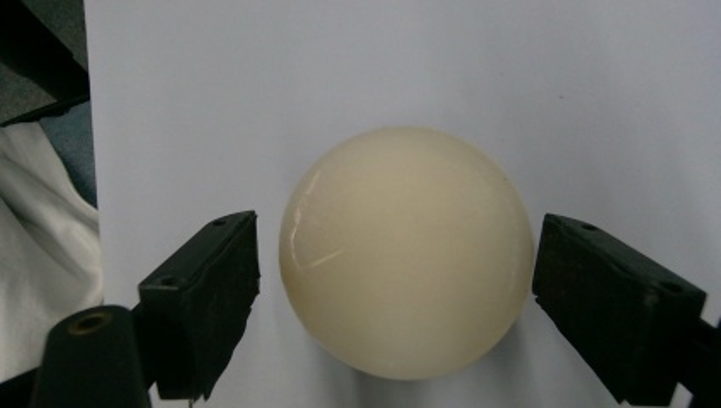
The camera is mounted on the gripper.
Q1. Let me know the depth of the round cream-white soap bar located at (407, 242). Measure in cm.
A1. 8.6 cm.

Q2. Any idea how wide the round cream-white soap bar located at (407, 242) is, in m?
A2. 0.061 m.

